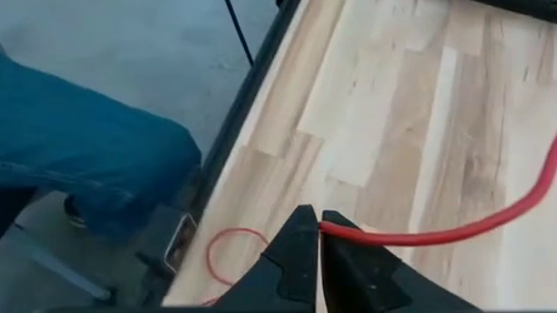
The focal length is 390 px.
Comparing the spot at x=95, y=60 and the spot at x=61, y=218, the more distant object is the spot at x=95, y=60.
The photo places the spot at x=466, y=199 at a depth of 382 mm.
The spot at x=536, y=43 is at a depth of 481 mm.
